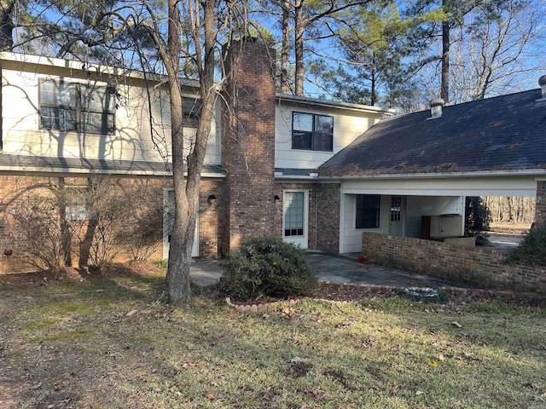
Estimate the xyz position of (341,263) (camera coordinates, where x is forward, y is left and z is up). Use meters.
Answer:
(11.44, -2.04, -1.76)

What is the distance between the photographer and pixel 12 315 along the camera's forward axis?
6.01 meters

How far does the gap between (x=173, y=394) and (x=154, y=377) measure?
0.43 m

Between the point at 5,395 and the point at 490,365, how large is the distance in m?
5.00

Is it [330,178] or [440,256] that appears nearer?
[440,256]

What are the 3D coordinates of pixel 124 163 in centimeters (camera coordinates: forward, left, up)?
(1053, 408, 113)

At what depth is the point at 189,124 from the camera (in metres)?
11.6

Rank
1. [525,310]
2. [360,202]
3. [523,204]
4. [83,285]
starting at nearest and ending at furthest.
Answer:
[525,310] < [83,285] < [360,202] < [523,204]

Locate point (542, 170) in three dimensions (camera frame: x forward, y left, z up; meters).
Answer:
(7.56, -5.30, 0.66)

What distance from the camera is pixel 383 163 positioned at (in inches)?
468

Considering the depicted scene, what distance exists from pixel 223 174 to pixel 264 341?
7.10 m

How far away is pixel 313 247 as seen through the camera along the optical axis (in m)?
14.0

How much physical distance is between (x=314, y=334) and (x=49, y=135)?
856 cm

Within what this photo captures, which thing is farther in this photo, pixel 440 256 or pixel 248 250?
pixel 440 256

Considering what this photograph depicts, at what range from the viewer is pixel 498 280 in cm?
813

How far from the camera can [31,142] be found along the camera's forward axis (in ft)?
31.8

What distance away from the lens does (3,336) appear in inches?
202

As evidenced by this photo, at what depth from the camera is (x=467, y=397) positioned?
11.9 ft

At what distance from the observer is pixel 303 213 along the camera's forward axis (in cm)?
1386

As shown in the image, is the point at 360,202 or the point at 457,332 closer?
the point at 457,332

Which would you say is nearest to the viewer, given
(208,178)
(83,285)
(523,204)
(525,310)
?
(525,310)

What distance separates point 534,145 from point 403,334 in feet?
19.9

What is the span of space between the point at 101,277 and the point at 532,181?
9.63m
